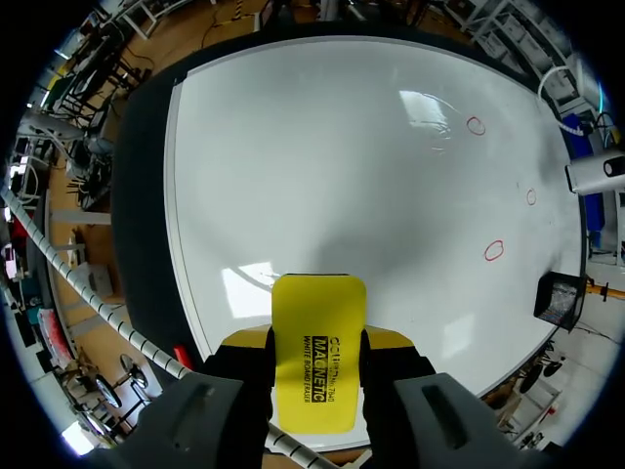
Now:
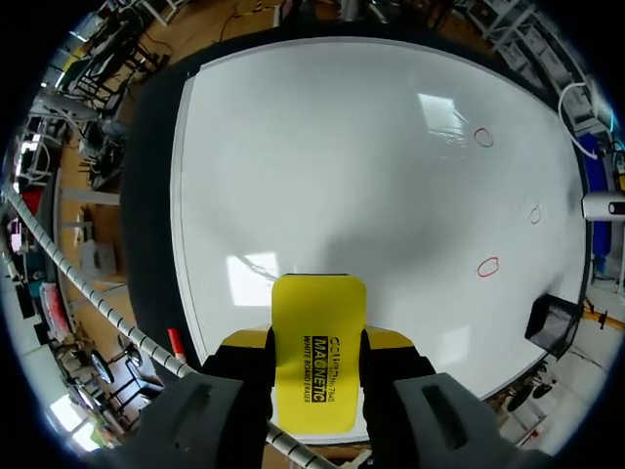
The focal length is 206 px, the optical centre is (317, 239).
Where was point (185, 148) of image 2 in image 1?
[175, 159]
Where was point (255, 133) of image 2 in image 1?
[244, 139]
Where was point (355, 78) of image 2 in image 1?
[340, 79]
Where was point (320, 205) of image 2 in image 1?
[314, 206]
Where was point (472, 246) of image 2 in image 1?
[467, 234]
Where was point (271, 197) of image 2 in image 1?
[265, 202]
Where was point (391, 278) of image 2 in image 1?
[390, 273]
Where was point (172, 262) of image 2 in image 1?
[170, 274]
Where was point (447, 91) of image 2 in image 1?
[430, 84]
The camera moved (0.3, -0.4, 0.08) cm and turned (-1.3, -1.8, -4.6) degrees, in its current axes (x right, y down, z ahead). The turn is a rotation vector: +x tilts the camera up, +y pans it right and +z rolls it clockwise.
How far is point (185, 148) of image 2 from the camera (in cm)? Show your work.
Same point in image 1: (175, 159)
Lens distortion: too large to triangulate
Estimated depth ≈ 18.9 cm
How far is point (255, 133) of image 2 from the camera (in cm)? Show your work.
Same point in image 1: (244, 139)
Lens distortion: too large to triangulate
Estimated depth ≈ 18.6 cm
